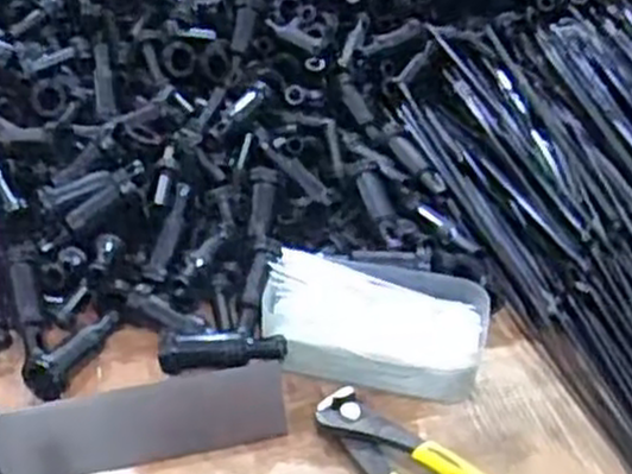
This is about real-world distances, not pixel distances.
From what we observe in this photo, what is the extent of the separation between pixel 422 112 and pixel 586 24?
15.1cm

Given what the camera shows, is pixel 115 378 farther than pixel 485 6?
No

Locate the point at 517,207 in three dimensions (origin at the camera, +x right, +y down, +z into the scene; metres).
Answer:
(0.128, -0.019, 0.609)

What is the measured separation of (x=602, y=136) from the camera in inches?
24.98

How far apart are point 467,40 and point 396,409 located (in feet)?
1.12

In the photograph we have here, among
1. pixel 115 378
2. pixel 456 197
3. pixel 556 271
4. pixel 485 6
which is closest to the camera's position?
pixel 115 378

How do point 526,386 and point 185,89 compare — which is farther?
point 185,89

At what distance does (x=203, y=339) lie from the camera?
0.49 meters

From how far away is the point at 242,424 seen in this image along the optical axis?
0.47 meters

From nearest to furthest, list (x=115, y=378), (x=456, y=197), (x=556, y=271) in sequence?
(x=115, y=378)
(x=556, y=271)
(x=456, y=197)

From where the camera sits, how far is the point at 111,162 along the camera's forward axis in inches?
22.41

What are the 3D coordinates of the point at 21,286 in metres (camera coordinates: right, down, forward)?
(-0.162, 0.027, 0.505)

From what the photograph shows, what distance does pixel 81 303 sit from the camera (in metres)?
0.53

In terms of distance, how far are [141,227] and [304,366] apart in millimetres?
135

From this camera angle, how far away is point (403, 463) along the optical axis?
456mm

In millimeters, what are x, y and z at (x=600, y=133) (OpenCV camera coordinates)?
(188, -68, 637)

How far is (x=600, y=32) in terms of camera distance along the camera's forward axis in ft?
2.37

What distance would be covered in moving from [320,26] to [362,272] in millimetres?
250

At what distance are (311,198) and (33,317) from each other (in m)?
0.19

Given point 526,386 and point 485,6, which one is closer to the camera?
point 526,386

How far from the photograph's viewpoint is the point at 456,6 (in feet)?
2.51

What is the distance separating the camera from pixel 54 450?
1.448ft

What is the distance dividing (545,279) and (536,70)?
0.649 feet
